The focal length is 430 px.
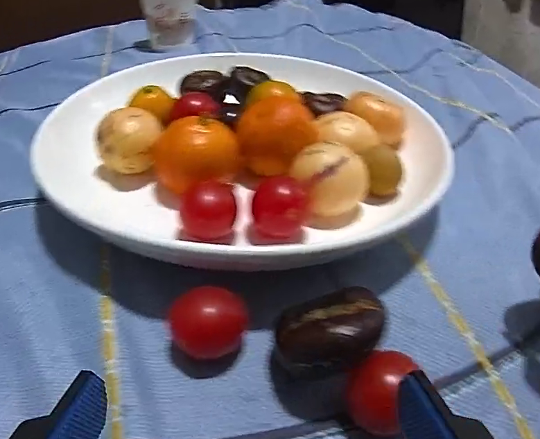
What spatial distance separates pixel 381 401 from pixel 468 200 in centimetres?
18.2

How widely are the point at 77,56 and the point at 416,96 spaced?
41.0 cm

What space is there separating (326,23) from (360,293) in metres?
0.56

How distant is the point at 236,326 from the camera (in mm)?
156

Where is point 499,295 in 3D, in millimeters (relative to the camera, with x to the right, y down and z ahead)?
(121, 36, 198)

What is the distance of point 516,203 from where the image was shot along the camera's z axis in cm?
25.6

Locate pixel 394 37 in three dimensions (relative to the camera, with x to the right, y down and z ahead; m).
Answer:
(0.184, -0.274, 0.576)

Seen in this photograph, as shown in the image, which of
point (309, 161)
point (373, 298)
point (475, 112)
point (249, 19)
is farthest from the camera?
point (249, 19)

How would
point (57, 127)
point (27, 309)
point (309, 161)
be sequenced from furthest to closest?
point (57, 127) → point (309, 161) → point (27, 309)

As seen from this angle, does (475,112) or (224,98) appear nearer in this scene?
(224,98)

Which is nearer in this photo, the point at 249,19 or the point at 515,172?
the point at 515,172

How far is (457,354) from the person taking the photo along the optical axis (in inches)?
6.66

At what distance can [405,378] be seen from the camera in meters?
0.11

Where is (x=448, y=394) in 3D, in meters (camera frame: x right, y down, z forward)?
(0.074, 0.070, 0.153)

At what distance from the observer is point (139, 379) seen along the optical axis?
0.15 metres

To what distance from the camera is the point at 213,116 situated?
249 millimetres

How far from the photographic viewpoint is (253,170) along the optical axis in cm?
24.0

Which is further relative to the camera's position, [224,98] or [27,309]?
[224,98]

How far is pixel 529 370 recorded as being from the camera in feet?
0.53

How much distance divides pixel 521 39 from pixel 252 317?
68.91 inches

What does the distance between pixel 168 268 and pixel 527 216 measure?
0.740ft

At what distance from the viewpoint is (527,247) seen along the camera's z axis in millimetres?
226

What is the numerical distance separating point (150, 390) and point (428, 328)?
0.12 m
